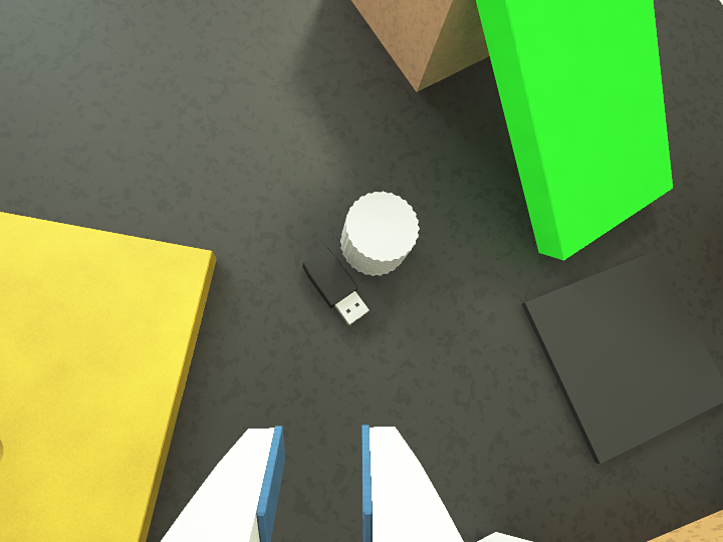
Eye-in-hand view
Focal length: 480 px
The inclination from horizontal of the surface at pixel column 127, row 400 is 0 deg.
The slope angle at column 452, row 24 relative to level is 90 deg.
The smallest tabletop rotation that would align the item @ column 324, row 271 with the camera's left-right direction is 54 deg.
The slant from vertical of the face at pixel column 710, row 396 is 90 deg.
